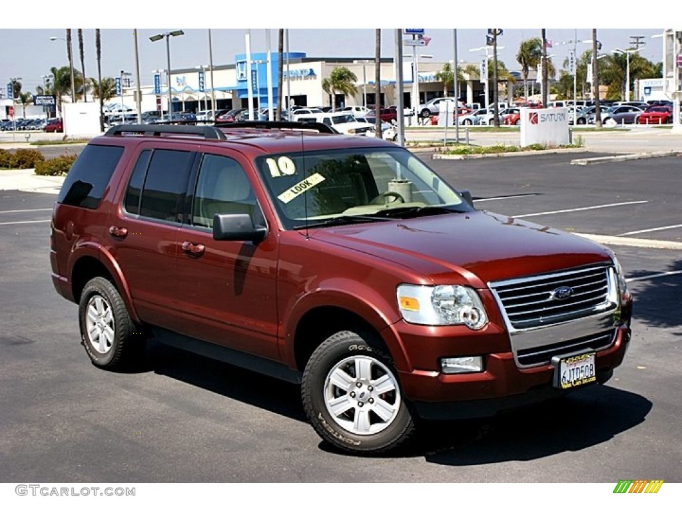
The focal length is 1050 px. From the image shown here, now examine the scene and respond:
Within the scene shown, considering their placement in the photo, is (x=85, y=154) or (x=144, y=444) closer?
(x=144, y=444)

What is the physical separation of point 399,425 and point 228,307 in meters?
1.59

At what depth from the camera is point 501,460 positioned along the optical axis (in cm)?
597

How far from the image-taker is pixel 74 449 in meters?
6.32

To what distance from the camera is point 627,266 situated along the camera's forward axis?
12.6 metres

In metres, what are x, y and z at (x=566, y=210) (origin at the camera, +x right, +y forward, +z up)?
(4.24, 19.64, 0.84)

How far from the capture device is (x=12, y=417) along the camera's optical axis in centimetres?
704

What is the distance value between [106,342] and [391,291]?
3.29m

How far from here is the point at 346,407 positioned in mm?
6129

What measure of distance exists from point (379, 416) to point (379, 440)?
0.14 metres

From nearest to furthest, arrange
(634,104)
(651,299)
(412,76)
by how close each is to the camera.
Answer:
(651,299) → (412,76) → (634,104)

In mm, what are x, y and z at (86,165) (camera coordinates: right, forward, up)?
(-2118, 8688, 750)

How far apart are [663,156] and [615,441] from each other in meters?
29.4

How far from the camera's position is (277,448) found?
20.6ft

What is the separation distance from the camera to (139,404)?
24.1 feet

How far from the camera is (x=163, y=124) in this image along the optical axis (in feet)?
28.0

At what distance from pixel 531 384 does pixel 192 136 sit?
136 inches

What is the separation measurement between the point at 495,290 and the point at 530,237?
31.6 inches

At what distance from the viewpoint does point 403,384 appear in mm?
5801

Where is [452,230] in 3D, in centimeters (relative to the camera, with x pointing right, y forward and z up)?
(70, 655, 16)

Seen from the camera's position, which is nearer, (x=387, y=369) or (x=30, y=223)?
(x=387, y=369)

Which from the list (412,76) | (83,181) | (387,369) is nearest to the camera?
(387,369)

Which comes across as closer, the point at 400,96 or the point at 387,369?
the point at 387,369
